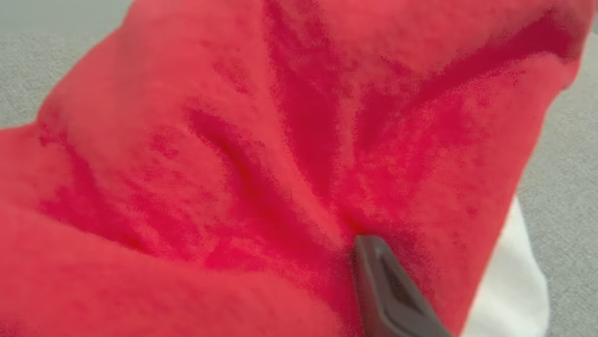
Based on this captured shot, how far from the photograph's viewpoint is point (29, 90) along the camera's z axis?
0.228m

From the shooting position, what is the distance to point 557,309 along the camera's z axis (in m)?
0.229

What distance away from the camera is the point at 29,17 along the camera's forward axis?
0.544 m

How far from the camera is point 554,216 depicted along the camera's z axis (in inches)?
11.37

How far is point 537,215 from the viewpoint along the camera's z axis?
11.10 inches

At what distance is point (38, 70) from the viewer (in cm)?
24.4
